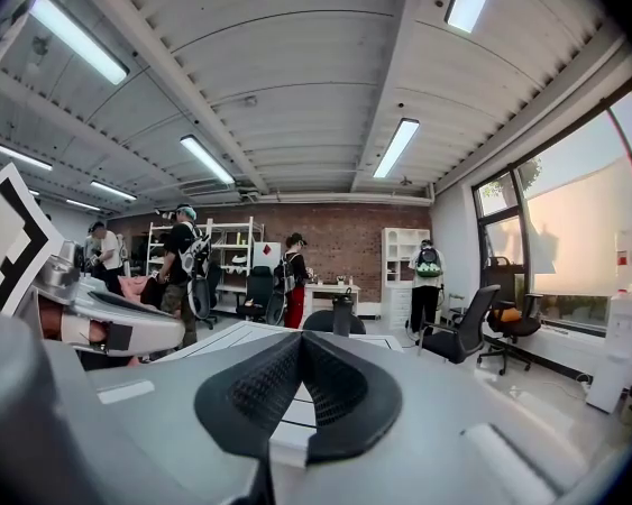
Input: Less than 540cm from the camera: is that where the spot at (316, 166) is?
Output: yep
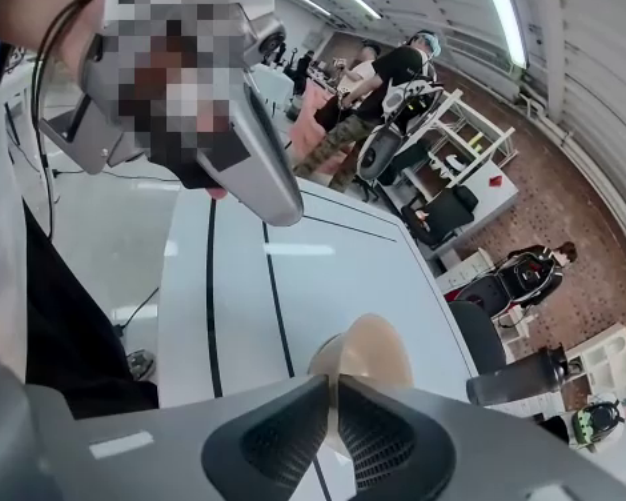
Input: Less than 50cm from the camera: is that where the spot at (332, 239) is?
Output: yep
